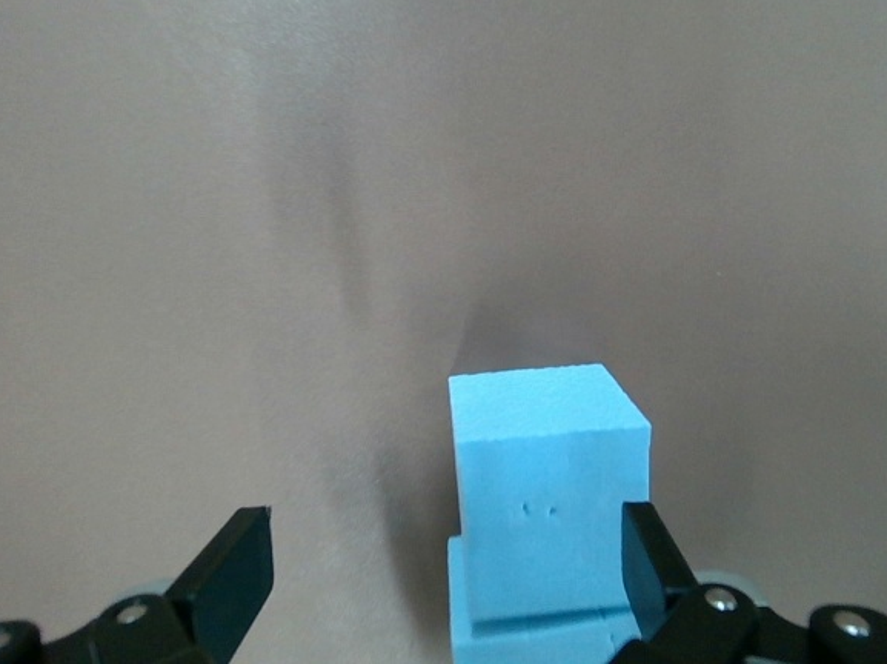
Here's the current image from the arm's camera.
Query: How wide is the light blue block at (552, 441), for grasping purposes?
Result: 5.4 centimetres.
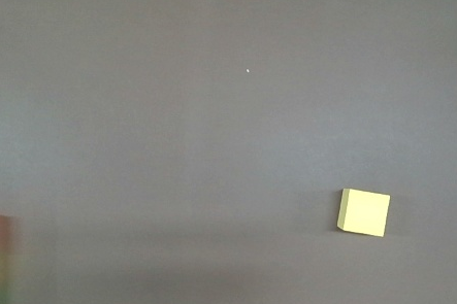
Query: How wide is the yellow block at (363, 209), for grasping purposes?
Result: 6.7 centimetres.
